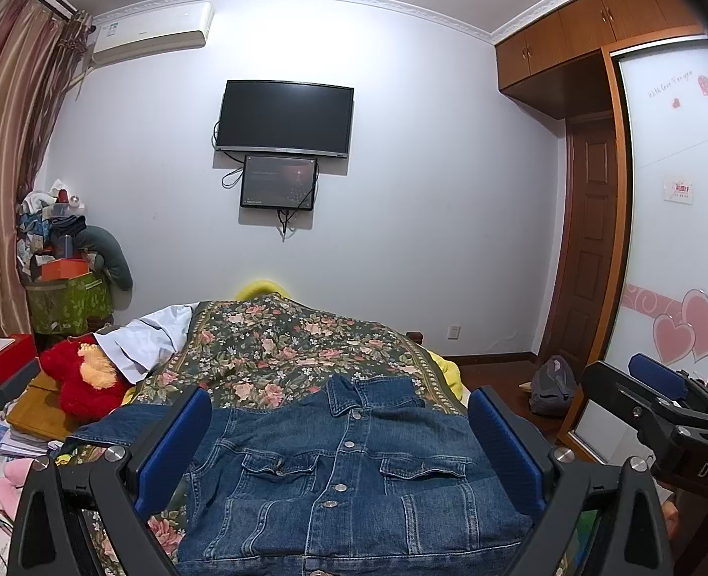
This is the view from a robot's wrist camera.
[request] Find a TV and give the pixel.
[reply] (284, 118)
[request] Where in the image do you see a floral bedspread, and how far from the camera (in cm)?
[reply] (288, 349), 90 centimetres
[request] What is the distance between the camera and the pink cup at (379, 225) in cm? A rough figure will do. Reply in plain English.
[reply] This photo doesn't show any pink cup.
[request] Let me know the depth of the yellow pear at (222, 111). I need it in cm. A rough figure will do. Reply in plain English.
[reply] I don't see a yellow pear.
[request] Locate the red plush toy with one point.
[reply] (82, 384)
